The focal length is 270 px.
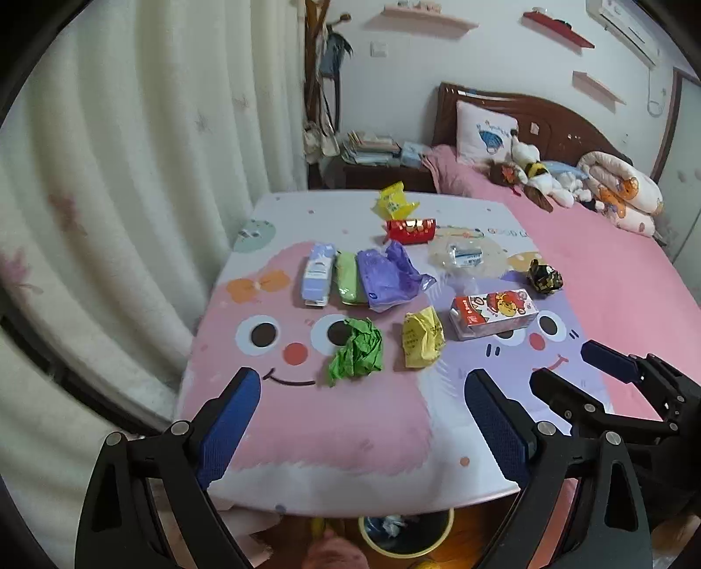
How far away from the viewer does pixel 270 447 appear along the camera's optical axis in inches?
9.81

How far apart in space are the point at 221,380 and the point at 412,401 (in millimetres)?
237

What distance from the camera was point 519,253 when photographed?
20.33 inches

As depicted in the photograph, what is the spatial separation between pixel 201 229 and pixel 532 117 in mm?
1955

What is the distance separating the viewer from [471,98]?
3.953ft

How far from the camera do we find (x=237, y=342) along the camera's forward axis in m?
0.336

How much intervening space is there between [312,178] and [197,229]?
1.213 metres

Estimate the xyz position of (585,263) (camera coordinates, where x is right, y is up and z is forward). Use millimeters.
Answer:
(877, 135, 775)

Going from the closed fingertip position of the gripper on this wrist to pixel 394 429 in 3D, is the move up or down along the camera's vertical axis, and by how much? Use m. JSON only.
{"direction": "down", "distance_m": 0.111}

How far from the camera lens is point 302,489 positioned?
22.2 cm

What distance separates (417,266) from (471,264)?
110 mm

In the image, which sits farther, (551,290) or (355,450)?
(551,290)

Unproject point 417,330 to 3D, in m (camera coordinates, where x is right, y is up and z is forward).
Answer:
(0.070, -0.040, 0.328)

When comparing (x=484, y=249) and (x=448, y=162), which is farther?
(x=448, y=162)

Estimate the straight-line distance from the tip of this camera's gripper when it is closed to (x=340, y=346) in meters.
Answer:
0.217

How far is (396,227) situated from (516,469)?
459 mm

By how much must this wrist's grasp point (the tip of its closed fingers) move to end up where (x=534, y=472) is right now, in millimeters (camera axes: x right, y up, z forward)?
(48, -13, -80)

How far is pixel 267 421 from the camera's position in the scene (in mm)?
269

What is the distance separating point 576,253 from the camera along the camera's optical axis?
814 millimetres

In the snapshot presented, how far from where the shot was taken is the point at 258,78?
56.6 cm

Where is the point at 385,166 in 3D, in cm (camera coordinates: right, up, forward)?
(13.0, 68.5, 128.9)

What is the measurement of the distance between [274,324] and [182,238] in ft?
0.869

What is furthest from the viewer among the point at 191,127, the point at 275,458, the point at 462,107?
the point at 462,107

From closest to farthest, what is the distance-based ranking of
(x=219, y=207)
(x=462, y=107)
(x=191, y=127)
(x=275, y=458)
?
(x=275, y=458) → (x=191, y=127) → (x=219, y=207) → (x=462, y=107)

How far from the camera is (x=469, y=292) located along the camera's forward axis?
0.424 metres

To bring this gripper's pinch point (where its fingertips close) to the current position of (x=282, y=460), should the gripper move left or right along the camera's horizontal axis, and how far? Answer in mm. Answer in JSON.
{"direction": "left", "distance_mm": 83}

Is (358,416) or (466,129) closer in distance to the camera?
(358,416)
